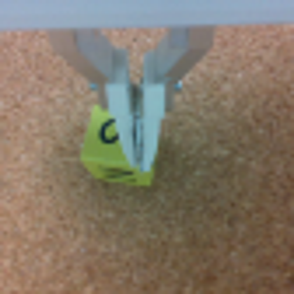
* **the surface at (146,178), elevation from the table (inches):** 0.7
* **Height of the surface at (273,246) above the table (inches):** 0.0
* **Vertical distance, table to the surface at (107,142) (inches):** 1.7
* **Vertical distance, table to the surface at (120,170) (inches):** 1.1
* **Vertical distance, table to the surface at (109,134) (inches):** 1.7
